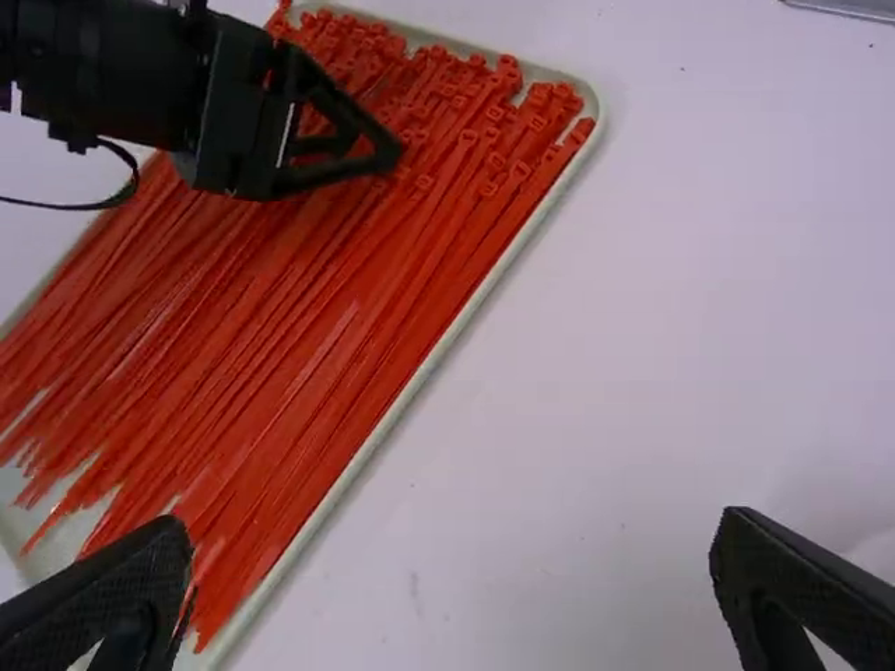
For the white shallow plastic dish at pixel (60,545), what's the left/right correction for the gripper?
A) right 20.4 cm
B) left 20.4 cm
B
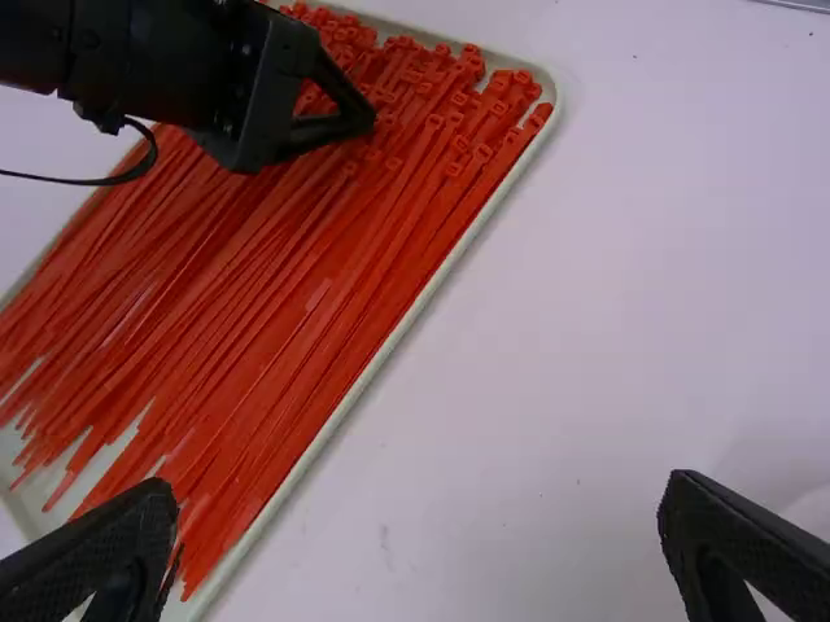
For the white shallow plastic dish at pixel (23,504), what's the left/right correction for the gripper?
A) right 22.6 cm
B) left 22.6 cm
B
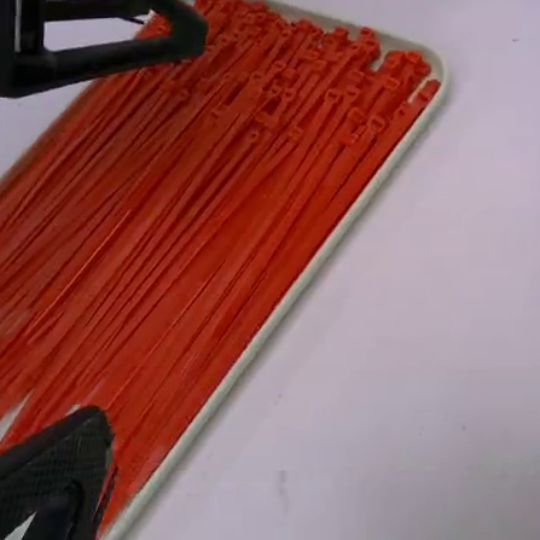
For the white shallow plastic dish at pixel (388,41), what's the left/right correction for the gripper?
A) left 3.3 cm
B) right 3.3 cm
B
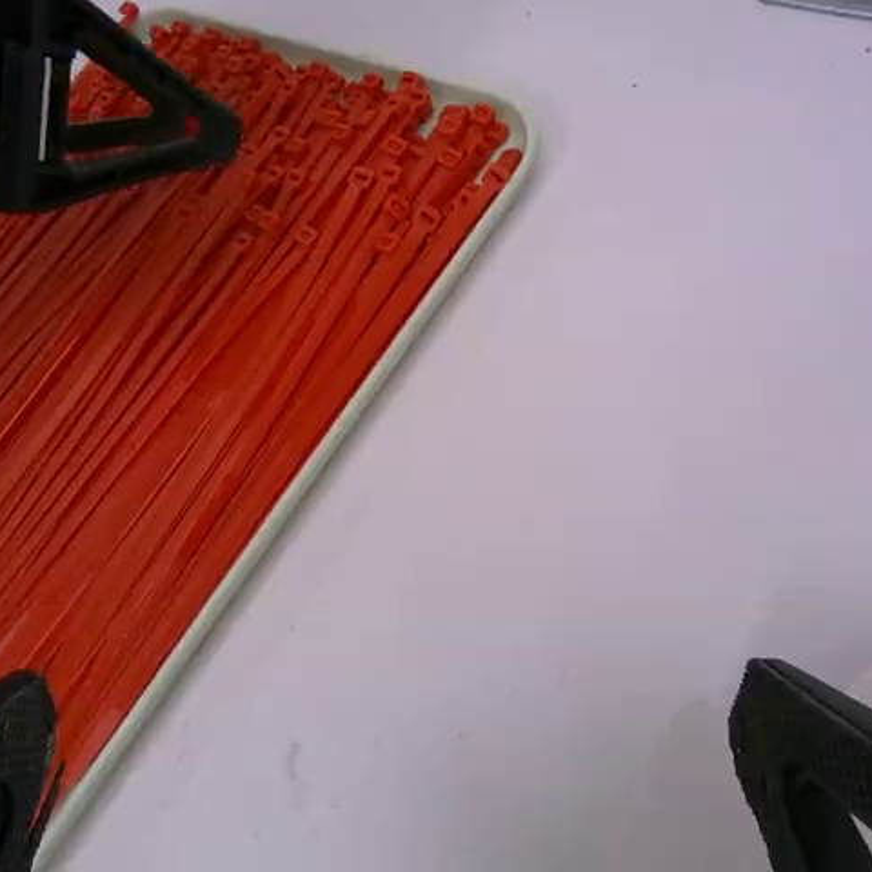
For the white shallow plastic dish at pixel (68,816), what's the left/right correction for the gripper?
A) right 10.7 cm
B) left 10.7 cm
B
